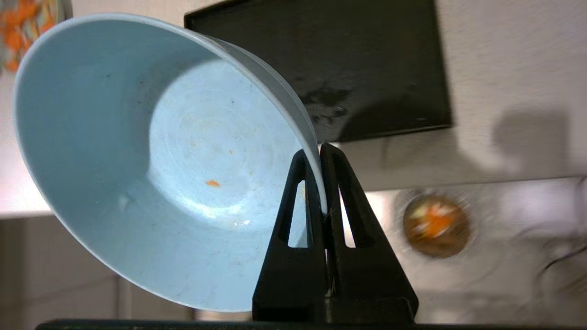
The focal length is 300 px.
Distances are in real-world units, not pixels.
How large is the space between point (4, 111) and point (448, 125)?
0.86 meters

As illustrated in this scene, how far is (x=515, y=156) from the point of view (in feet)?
1.07

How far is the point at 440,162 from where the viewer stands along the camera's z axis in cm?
35.0

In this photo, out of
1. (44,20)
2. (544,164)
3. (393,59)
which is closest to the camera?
(544,164)

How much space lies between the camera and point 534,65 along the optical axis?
0.33 metres

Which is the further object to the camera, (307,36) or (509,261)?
(307,36)

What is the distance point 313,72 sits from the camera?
1.349ft

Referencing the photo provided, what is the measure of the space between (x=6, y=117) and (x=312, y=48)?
0.68 metres

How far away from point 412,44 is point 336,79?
0.343ft

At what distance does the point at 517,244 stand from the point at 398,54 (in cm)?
27.6

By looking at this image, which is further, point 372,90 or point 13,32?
point 13,32

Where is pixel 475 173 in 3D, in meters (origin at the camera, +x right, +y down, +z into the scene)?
(0.207, 0.008, 0.336)

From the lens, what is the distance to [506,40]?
34.4 cm

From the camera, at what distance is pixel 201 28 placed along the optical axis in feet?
1.58

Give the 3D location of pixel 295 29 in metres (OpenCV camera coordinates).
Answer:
(0.000, -0.201, 0.427)

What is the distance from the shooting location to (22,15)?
62.6 centimetres

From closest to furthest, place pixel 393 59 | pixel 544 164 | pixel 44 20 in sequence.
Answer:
pixel 544 164, pixel 393 59, pixel 44 20

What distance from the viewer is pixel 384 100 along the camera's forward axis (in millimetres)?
377

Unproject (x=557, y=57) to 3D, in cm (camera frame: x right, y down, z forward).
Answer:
(29.4, -12.3, 32.5)

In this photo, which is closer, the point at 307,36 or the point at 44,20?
the point at 307,36

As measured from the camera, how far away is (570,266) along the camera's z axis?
33.7 centimetres

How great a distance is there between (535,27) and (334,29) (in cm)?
23.6

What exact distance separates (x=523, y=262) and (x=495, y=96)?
0.658ft
